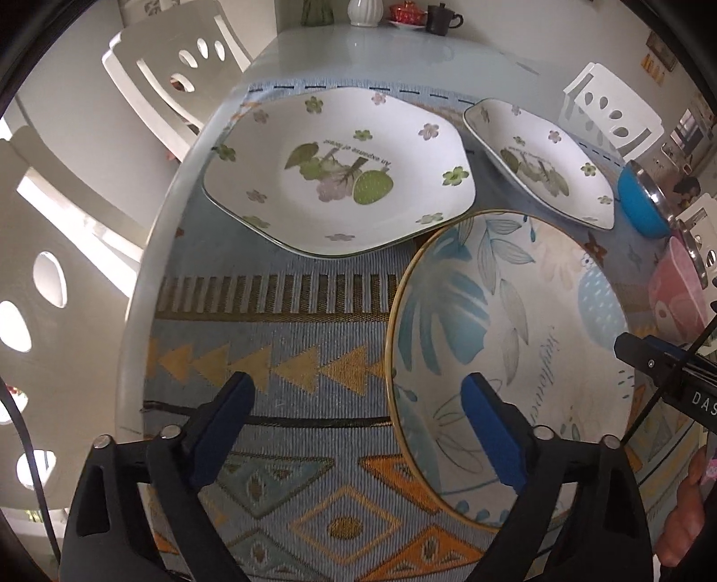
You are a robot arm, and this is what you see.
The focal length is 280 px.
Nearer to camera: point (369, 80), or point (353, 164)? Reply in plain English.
When point (369, 80) and point (353, 164) are compared by distance to the camera, the closer is point (353, 164).

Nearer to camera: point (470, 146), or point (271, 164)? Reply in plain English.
When point (470, 146) and point (271, 164) are compared by distance to the camera, the closer is point (271, 164).

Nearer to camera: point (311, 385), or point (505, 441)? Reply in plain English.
When point (311, 385) and point (505, 441) are compared by distance to the camera, the closer is point (505, 441).

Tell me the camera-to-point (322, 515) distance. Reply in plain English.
The distance from the camera to point (322, 515) is 11.4 centimetres.

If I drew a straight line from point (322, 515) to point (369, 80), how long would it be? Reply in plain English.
The 3D distance between point (322, 515) and point (369, 80) comes to 43.5 centimetres.

